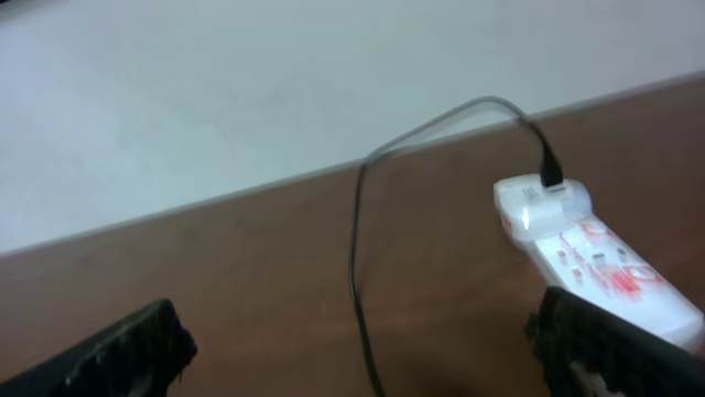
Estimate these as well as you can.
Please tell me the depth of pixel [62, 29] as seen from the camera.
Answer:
Roughly 19.9 inches
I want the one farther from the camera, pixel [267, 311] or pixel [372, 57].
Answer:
Pixel [372, 57]
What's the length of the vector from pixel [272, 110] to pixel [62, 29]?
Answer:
Roughly 12.3 inches
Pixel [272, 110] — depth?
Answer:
Roughly 22.4 inches
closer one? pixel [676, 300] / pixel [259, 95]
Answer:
Pixel [676, 300]
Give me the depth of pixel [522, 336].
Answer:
Roughly 10.3 inches
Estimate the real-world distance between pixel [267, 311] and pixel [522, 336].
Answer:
Roughly 9.3 inches
